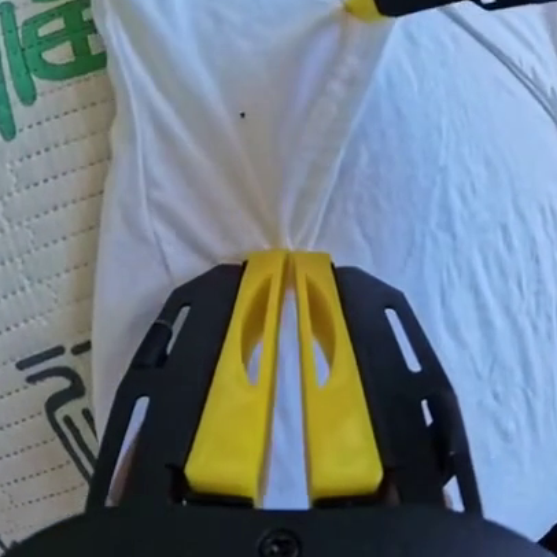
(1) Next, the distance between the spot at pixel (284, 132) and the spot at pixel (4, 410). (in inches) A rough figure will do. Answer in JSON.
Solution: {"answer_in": 7}
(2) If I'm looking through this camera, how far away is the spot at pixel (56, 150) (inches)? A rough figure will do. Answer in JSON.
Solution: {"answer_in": 6}
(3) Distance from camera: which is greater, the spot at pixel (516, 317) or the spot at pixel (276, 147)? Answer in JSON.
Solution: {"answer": "spot at pixel (516, 317)"}
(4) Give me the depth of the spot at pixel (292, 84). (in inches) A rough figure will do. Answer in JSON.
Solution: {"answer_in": 7}
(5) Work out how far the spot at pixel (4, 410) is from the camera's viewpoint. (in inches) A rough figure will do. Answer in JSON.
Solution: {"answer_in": 6}
